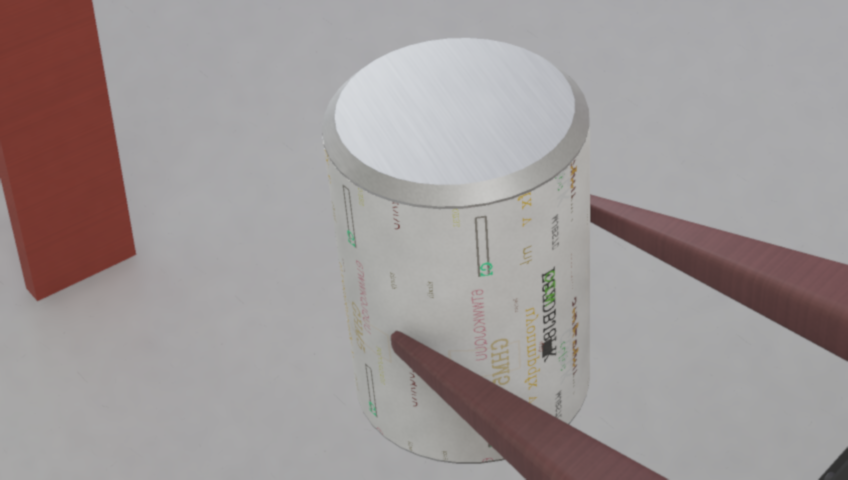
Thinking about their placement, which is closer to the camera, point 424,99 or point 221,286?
point 424,99

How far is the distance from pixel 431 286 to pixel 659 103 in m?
2.25

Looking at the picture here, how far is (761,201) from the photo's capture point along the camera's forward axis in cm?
249.1

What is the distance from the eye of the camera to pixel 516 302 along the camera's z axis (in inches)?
18.56

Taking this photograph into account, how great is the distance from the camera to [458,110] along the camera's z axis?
0.47 metres

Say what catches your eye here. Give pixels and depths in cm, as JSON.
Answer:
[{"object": "can", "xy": [462, 232], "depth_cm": 45.0}]

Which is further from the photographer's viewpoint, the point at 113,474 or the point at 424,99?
the point at 113,474

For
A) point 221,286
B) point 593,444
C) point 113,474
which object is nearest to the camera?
point 593,444

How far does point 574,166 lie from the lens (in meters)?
0.46

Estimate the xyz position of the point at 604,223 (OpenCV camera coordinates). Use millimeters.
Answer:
(54, -5, 513)

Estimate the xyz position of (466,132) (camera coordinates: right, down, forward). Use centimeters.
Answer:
(1.1, -2.9, 46.1)

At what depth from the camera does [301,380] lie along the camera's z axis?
87.96 inches

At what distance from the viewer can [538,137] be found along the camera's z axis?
0.46 meters

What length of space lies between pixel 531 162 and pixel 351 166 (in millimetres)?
48

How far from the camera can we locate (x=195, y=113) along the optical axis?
2681 millimetres

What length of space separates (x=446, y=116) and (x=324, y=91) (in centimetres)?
226.7

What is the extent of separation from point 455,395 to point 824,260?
113mm

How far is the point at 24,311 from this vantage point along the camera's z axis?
2.35m
